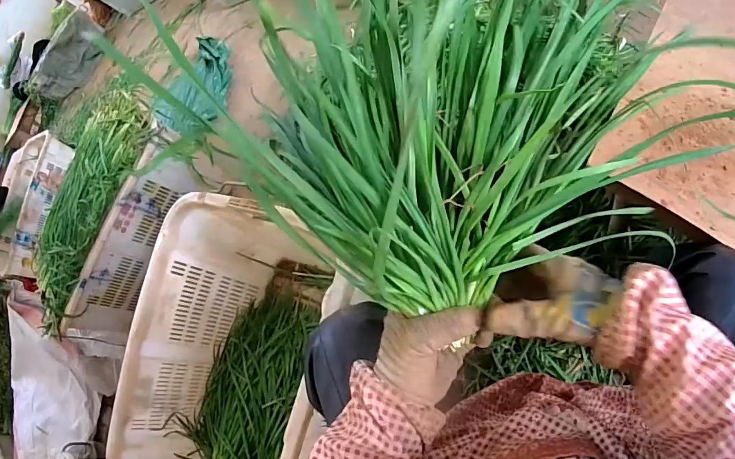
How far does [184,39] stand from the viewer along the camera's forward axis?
1.74 metres

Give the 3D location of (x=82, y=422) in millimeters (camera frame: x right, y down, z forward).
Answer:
(-998, 617, 1101)

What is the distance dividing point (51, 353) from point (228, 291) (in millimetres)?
944

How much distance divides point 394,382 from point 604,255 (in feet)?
1.96

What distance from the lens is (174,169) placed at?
3.401ft

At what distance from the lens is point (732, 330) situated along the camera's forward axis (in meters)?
0.28

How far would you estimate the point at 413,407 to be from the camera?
12.55 inches

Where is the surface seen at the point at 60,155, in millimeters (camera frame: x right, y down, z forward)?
(-1386, -382, 1531)

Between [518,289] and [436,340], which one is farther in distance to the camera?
[518,289]

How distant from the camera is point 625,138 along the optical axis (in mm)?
426

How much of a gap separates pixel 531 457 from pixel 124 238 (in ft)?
3.58

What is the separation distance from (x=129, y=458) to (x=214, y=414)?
0.25 m

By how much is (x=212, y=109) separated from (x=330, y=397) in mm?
1225

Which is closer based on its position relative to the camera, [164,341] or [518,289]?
[518,289]

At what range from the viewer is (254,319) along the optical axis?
100.0 centimetres

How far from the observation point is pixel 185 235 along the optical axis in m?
0.85

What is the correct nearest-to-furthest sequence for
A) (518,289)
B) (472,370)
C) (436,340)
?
1. (436,340)
2. (518,289)
3. (472,370)

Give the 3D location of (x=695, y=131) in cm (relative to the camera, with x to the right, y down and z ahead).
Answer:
(38.4, -13.1, 38.4)

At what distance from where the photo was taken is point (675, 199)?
0.38 meters

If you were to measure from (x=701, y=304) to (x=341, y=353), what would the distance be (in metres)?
0.39

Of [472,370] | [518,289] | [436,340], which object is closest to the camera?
[436,340]

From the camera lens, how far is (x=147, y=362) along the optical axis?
31.72 inches

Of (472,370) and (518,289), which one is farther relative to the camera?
(472,370)
